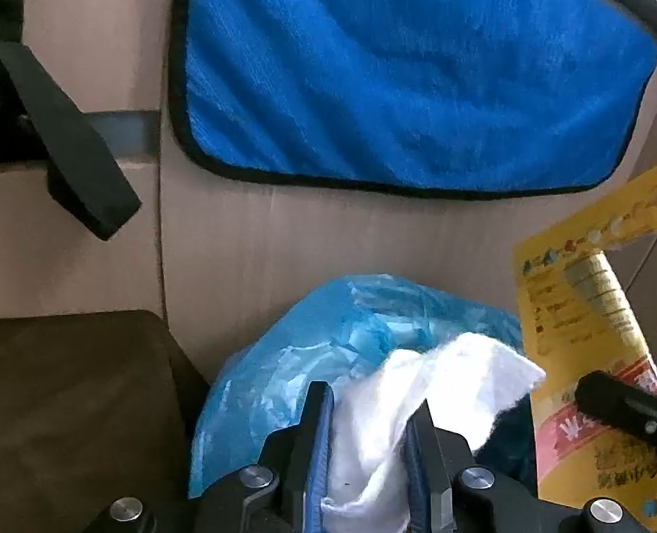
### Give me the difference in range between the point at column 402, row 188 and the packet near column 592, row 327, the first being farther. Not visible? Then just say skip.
Estimated 4.2 in.

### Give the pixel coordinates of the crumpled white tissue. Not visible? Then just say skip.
column 419, row 397

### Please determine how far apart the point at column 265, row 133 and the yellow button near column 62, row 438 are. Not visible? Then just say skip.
skip

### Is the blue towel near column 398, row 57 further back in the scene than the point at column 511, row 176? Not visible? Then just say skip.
No

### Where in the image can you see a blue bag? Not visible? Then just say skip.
column 292, row 341

